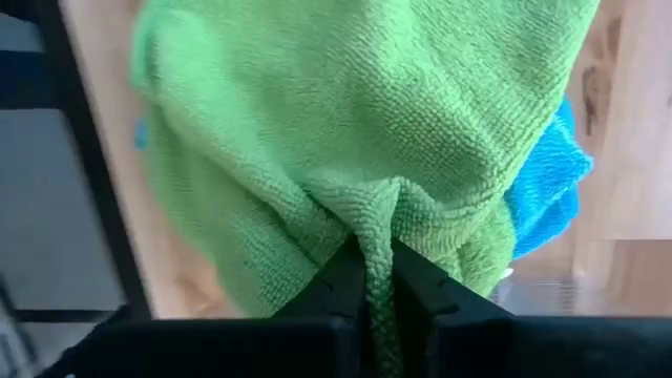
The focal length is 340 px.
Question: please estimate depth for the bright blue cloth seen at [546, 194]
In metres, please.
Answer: 0.130 metres from the camera.

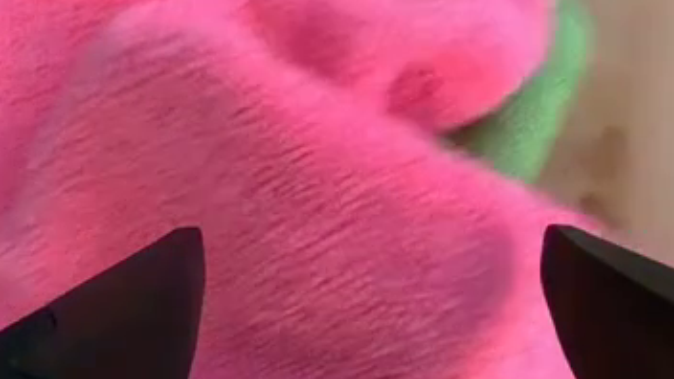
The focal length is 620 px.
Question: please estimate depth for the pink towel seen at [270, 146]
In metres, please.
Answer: 0.121 metres from the camera.

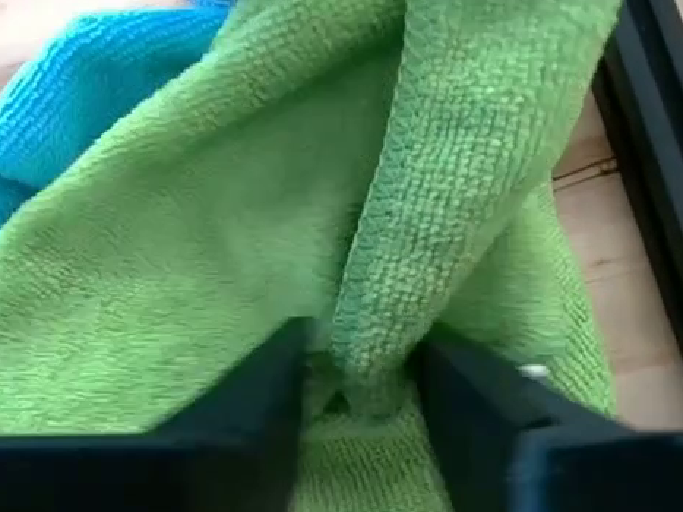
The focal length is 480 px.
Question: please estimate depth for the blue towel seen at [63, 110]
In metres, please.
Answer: 0.117 metres from the camera.

